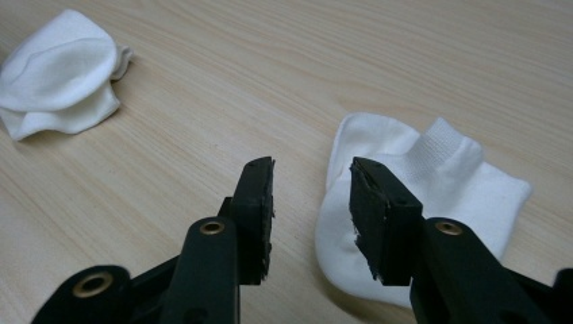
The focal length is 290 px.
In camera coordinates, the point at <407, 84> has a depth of 21.5 centimeters.
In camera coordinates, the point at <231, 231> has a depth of 6.8 centimeters.
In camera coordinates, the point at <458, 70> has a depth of 22.6 centimeters.
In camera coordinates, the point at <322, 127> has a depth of 18.8 centimeters.
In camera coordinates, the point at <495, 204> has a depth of 13.3 centimeters.
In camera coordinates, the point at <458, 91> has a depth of 21.2 centimeters.
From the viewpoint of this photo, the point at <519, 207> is 13.3 centimeters away.
